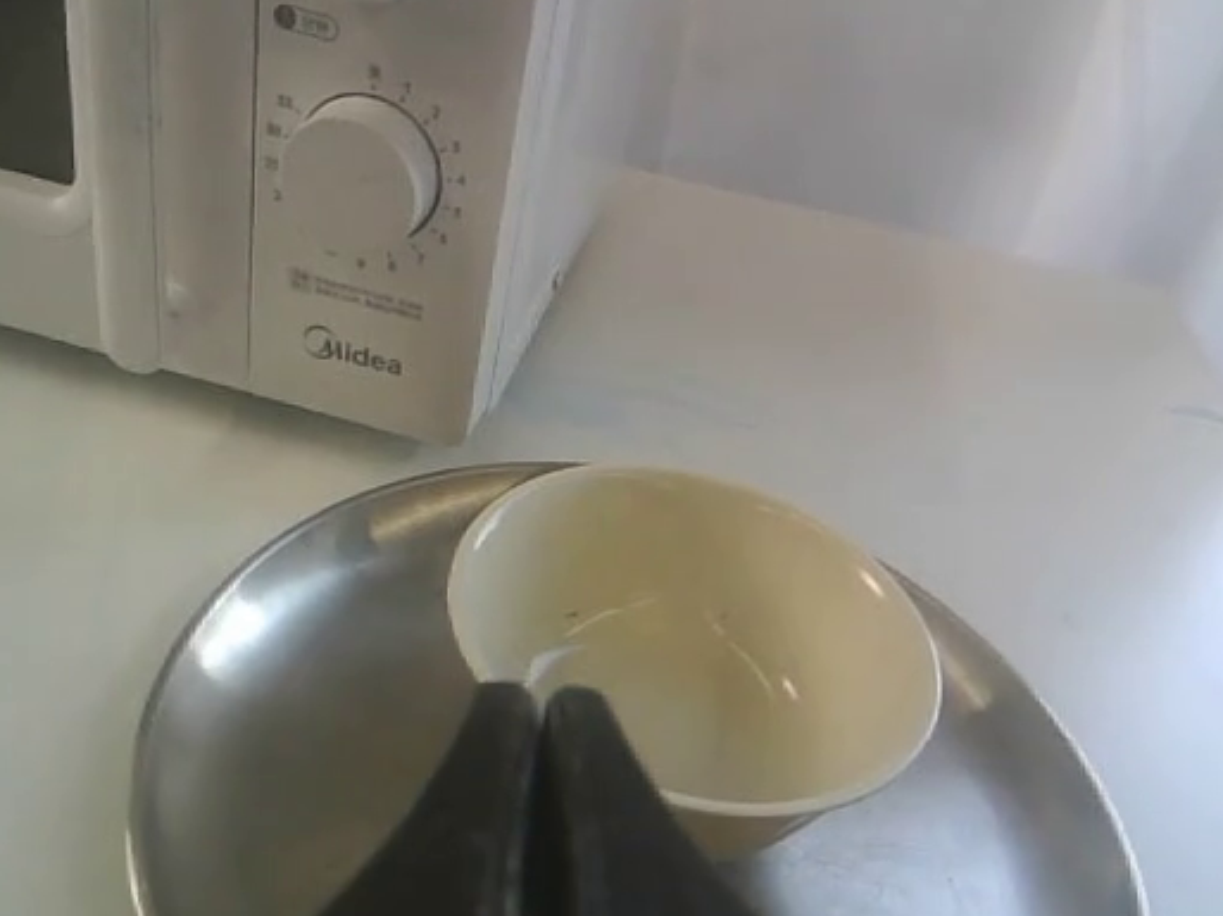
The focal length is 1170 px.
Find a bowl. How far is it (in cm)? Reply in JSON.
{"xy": [715, 631], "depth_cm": 36.2}
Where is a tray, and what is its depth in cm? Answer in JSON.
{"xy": [305, 750], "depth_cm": 32.0}
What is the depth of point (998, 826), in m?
0.334
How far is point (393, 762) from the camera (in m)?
0.323
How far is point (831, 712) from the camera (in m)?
0.328
